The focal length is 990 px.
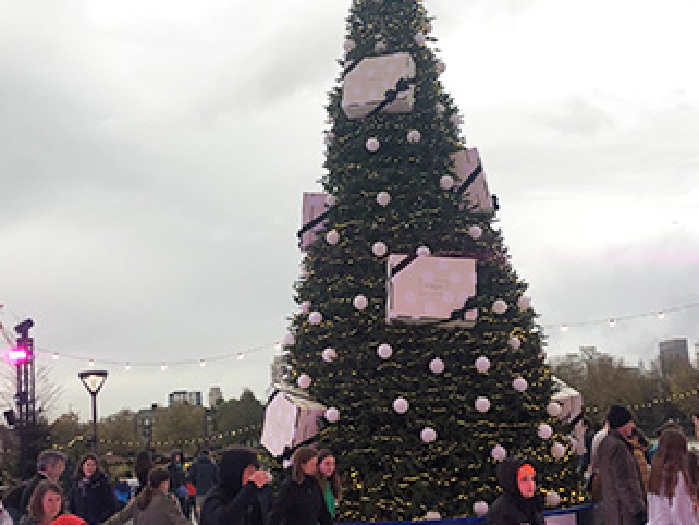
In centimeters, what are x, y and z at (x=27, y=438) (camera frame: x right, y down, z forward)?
(-885, 485, 2672)

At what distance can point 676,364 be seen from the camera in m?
76.1

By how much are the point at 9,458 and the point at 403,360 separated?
27.7m

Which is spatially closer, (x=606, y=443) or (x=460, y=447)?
(x=606, y=443)

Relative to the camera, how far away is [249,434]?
41.4 meters

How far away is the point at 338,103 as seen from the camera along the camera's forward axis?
11.8 meters

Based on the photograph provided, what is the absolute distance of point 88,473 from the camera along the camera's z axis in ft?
33.6

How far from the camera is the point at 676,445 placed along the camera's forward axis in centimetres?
721

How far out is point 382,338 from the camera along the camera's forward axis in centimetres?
1070

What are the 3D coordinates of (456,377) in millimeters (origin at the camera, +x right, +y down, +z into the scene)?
(1116, 1216, 10568)

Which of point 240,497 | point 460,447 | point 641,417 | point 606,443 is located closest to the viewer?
point 240,497

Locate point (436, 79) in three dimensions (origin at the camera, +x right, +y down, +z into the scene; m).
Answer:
(1.01, -2.13, 11.72)

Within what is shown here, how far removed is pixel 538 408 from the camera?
10804 millimetres

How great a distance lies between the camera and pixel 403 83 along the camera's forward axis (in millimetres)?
11401

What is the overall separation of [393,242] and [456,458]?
240 cm

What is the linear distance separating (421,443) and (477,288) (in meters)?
1.85

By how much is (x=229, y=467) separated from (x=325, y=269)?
17.0ft

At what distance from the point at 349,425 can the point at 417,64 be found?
4.27 meters

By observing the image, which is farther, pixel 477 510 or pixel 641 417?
pixel 641 417

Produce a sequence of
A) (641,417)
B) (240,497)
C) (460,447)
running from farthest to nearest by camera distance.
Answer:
(641,417) → (460,447) → (240,497)

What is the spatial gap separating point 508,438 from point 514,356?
35.5 inches

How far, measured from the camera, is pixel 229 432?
158ft

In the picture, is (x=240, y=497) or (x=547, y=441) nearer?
(x=240, y=497)
